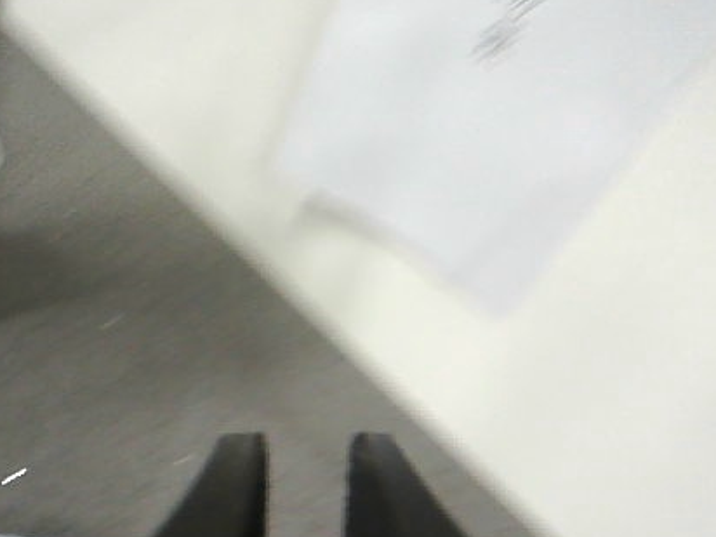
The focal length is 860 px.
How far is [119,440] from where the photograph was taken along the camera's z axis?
546 millimetres

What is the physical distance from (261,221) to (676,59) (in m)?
0.346

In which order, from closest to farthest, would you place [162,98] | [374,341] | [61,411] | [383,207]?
[61,411], [383,207], [374,341], [162,98]

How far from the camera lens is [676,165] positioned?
499 mm

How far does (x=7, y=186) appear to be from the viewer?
2.258ft

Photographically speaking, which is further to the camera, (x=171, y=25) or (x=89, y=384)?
(x=171, y=25)

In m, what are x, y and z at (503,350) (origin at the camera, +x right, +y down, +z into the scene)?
(0.100, 0.057, 0.604)

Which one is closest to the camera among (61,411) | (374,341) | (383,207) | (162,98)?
(61,411)

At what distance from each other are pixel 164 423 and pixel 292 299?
0.178m

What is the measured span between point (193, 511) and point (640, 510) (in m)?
0.539

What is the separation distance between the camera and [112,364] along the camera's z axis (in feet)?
1.936

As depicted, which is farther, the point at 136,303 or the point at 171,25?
the point at 171,25

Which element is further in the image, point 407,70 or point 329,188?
point 329,188

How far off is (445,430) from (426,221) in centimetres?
16.7

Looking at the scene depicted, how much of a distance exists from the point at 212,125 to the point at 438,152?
0.229 metres

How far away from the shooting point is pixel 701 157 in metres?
0.491

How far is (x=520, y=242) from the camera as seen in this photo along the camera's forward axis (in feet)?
1.859

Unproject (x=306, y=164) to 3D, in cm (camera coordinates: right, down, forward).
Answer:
(-3.6, -7.4, 61.4)

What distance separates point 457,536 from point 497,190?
482 millimetres

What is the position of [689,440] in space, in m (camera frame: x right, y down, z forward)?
(0.201, 0.105, 0.542)

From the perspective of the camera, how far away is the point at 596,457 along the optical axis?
0.584 m

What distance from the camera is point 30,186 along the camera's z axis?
0.698m

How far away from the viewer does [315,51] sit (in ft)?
2.050
